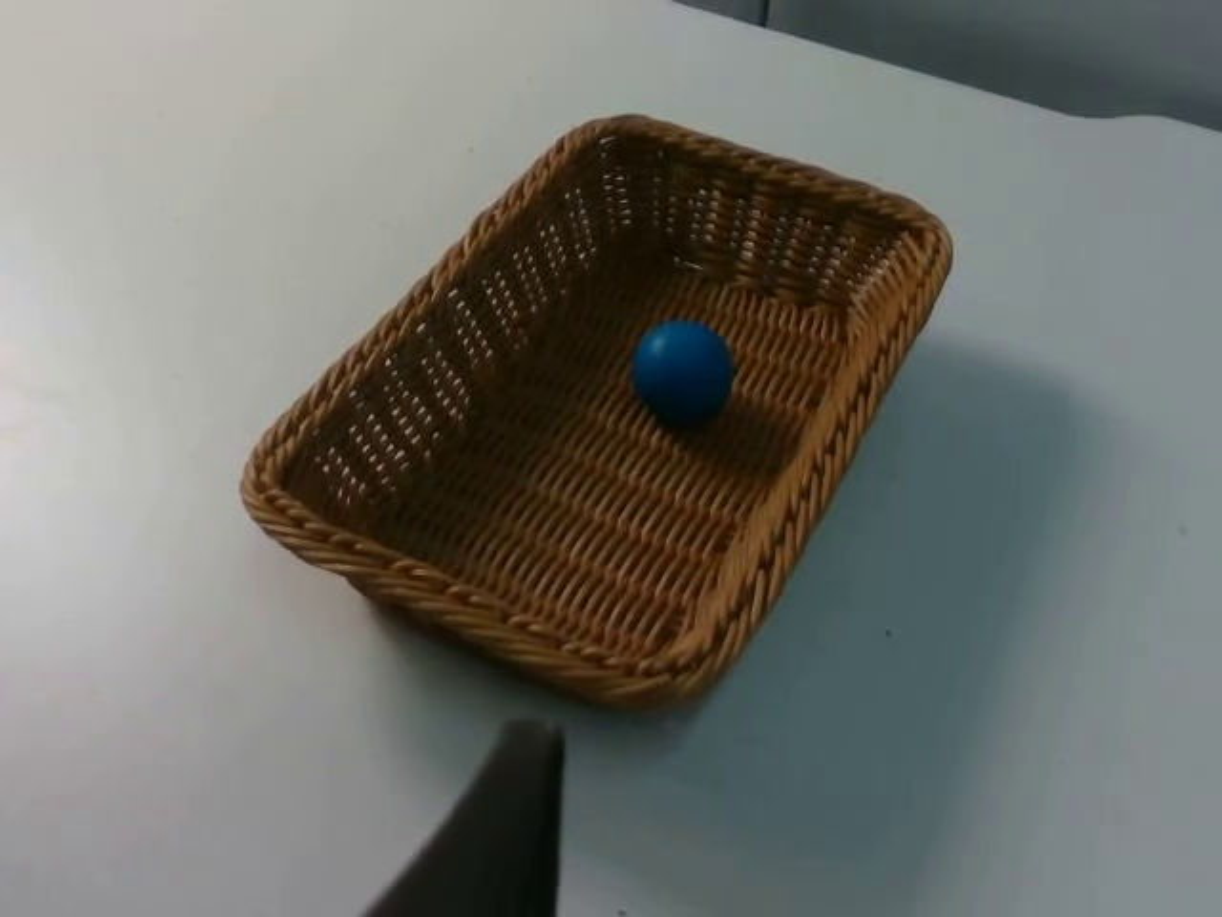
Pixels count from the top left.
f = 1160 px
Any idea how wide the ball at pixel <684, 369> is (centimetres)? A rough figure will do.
Just about 5 cm.
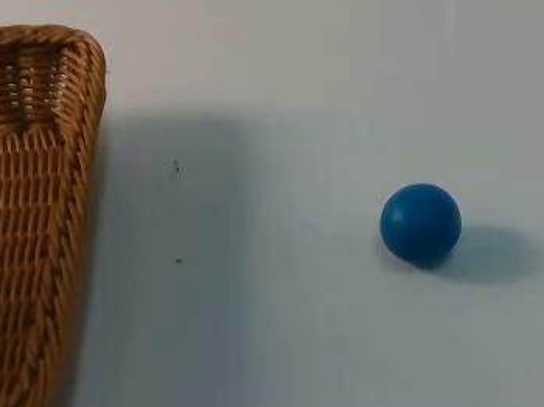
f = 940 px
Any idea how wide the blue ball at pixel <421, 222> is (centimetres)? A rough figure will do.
Just about 5 cm.
